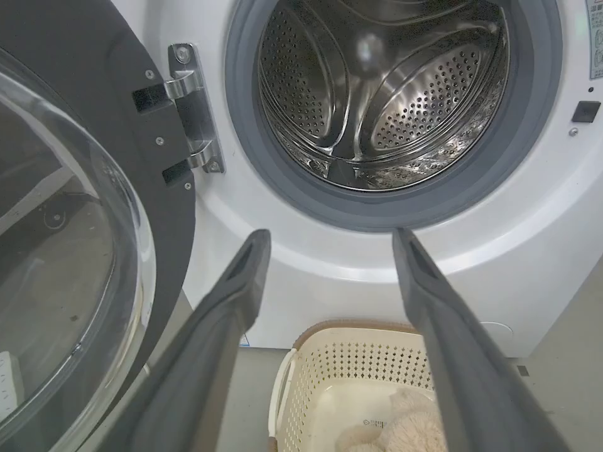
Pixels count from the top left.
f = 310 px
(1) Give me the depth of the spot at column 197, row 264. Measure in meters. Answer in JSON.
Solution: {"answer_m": 0.474}
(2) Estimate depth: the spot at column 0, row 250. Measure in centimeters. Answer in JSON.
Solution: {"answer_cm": 23.9}
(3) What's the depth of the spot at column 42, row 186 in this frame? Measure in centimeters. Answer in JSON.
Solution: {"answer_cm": 23.1}
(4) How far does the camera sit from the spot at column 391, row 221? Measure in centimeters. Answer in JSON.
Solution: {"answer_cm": 39.7}
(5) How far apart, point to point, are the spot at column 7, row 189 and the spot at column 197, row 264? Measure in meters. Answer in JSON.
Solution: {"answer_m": 0.272}
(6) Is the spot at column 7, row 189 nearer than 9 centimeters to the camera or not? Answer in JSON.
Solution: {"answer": false}
